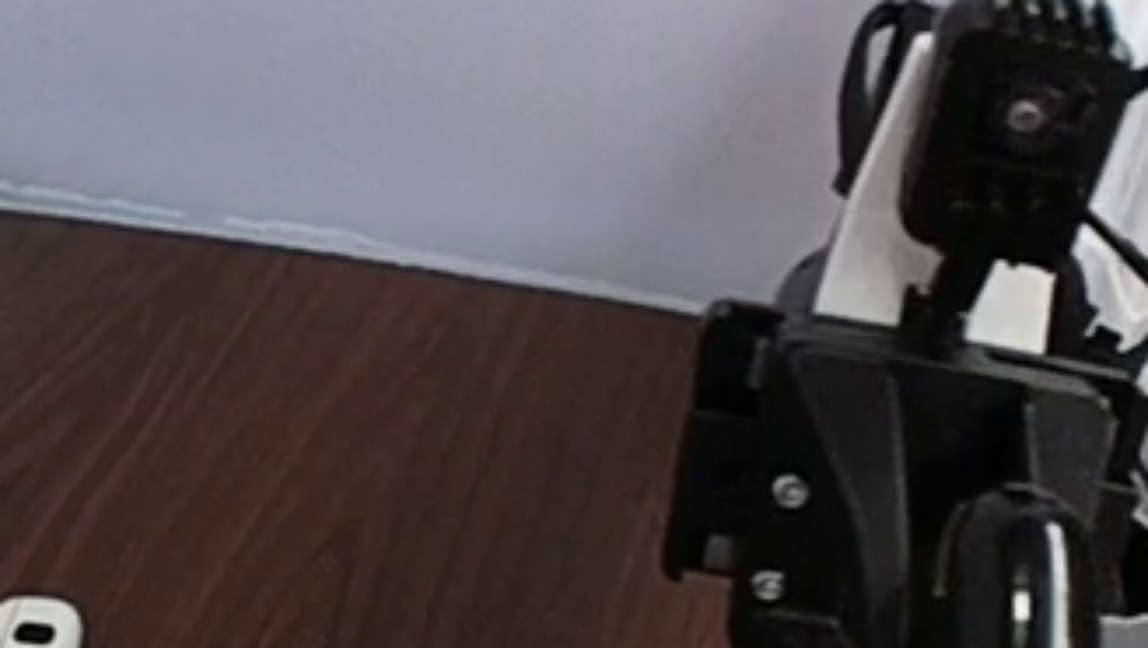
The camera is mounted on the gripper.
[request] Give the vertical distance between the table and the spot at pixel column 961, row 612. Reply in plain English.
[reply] Measured up from the table, the spot at pixel column 961, row 612 is at 288 mm.
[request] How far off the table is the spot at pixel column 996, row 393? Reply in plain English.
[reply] Relative to the table, the height of the spot at pixel column 996, row 393 is 272 mm.
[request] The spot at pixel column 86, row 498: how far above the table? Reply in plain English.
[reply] Relative to the table, the height of the spot at pixel column 86, row 498 is 0 mm.
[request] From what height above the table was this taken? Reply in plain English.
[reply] The lens's height over the table is 402 mm.
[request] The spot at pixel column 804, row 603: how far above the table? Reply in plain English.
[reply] Relative to the table, the height of the spot at pixel column 804, row 603 is 237 mm.
